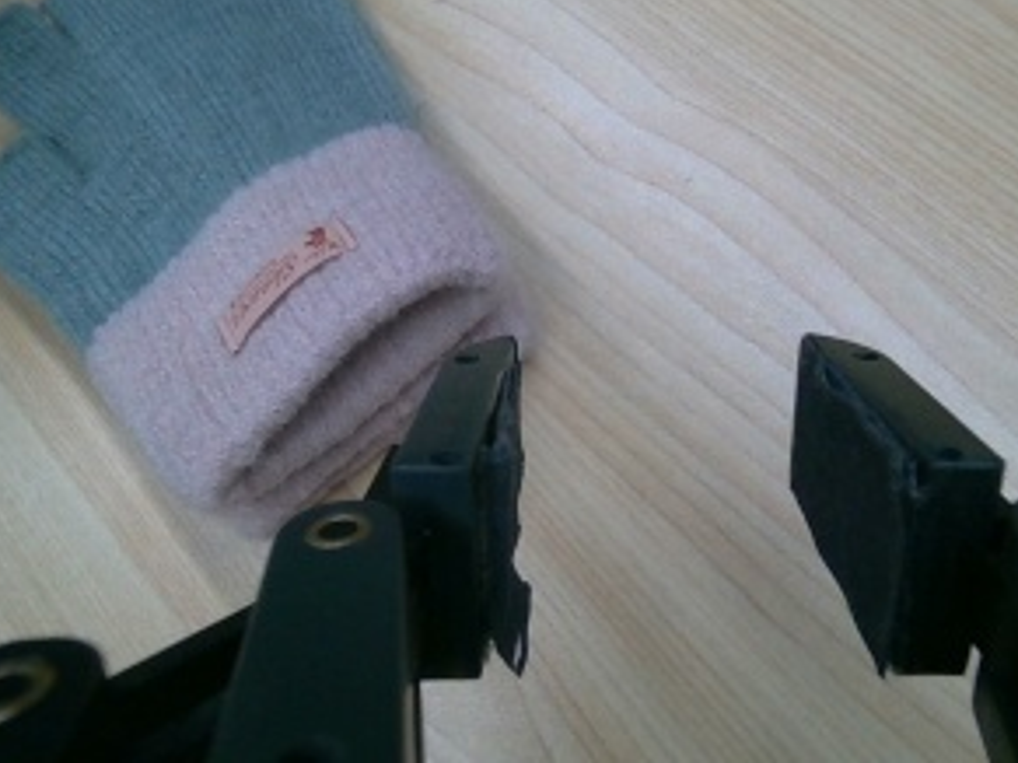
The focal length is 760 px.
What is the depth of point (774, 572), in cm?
16.4
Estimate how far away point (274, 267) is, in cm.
14.8
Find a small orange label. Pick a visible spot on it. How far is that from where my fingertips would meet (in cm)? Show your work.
Where the fingertips would meet: at (653, 387), depth: about 11.2 cm
Small orange label: at (330, 239), depth: about 14.8 cm
Ahead = object depth - fingertip depth = 14.8 - 11.2 = 3.6 cm
Right of the fingertips: about -6.0 cm
Down from the fingertips: about -2.7 cm
Distance = sqrt(ahead^2 + right^2 + down^2) = sqrt(3.6^2 + (-6.0)^2 + (-2.7)^2) = 7.5 cm
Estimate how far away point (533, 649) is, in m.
0.160
